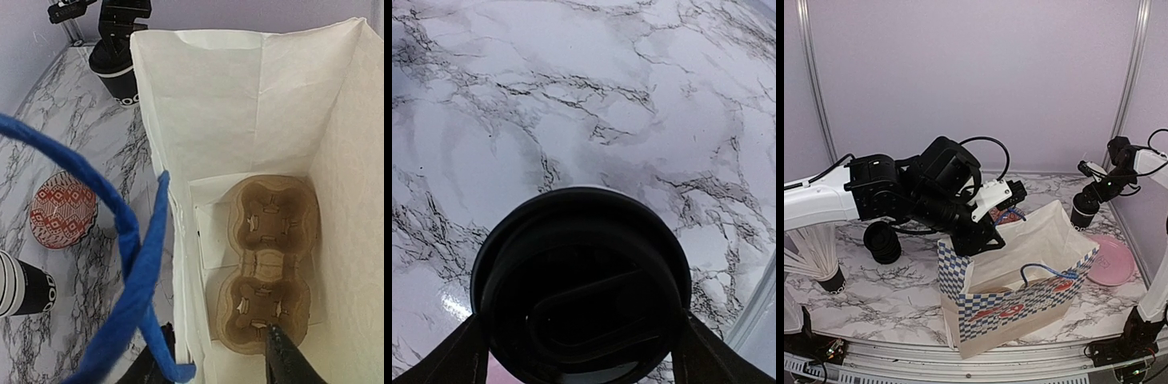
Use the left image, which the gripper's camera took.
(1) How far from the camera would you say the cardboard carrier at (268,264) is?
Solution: 10 inches
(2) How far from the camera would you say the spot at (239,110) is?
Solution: 8 inches
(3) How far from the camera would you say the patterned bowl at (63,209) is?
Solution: 16 inches
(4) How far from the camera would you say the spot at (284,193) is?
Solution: 11 inches
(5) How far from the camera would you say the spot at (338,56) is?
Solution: 6 inches
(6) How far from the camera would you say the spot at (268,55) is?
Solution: 6 inches
